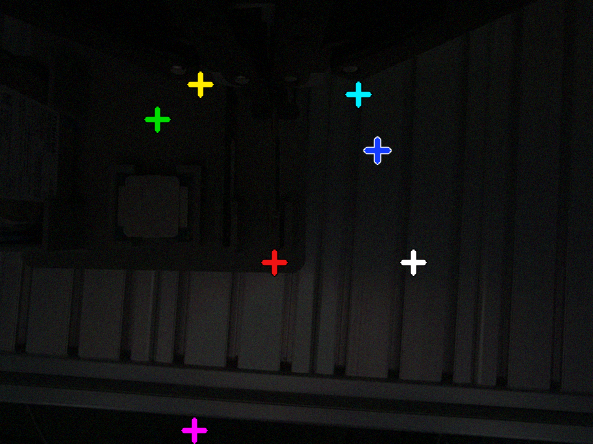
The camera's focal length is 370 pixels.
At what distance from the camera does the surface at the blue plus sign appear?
27.1 centimeters
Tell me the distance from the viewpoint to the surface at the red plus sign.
26.3 centimeters
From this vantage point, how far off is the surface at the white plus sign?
27.0 centimeters
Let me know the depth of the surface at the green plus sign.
26.5 centimeters
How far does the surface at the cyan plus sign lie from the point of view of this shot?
27.3 centimeters
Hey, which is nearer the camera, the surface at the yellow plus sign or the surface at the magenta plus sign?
The surface at the yellow plus sign
